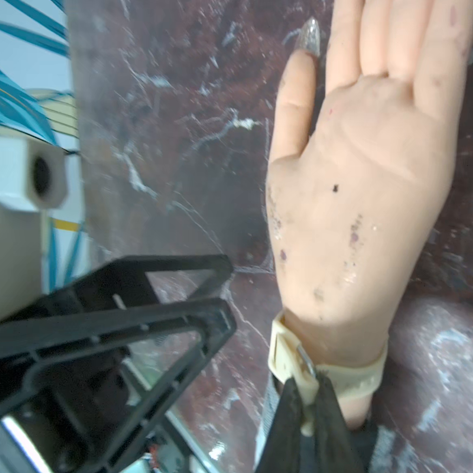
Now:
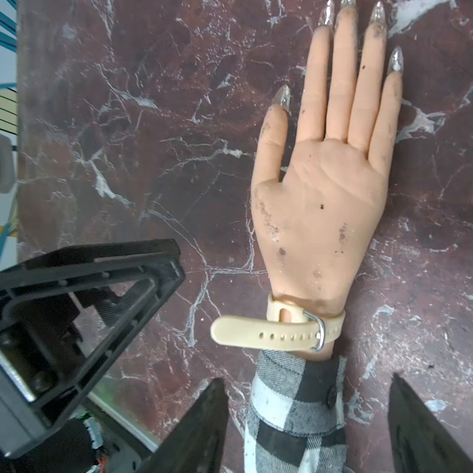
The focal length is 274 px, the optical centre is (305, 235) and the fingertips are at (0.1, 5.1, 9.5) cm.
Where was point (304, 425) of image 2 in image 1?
out of view
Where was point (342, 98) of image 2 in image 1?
[378, 1]
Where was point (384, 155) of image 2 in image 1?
[440, 77]
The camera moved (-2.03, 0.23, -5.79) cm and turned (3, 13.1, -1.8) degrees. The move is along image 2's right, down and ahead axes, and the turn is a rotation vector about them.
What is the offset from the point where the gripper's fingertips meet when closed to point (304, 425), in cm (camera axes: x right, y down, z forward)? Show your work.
Match in image 1: out of view, so can't triangulate
Depth by eye ~ 16.0 cm
Right of the camera ~ 0.0 cm
Down from the camera ~ 10.4 cm
From the fingertips = (right, down, depth) - fingertips = (0.0, 10.4, 16.0) - (0.1, 5.1, 9.5) = (-0.1, 5.3, 6.5) cm
Between the fingers? no
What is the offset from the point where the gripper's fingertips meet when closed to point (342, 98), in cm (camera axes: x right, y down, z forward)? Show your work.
Match in image 1: (378, 1)
Lens distortion: small
Without the rotation = (378, 1) rotated by (-3, -13.1, 1.8) degrees = (319, 34)
Disparity in y = 34 - 98 = -64 px
Pixels from centre = 34 - 235 = -201 px
Depth = (focal length * move down - pixels from centre * move ahead) / disparity = (274 * 0.23 - (-201) * (-5.79)) / (-64) = (63.02 - 1163.79) / (-64) = -1100.77 / (-64) = 17.2 cm
Right of the camera ~ 2.4 cm
Down from the camera ~ -8.0 cm
From the fingertips = (right, down, depth) - fingertips = (2.4, -8.0, 17.2) - (0.1, 5.1, 9.5) = (2.3, -13.1, 7.7) cm
Between the fingers? no
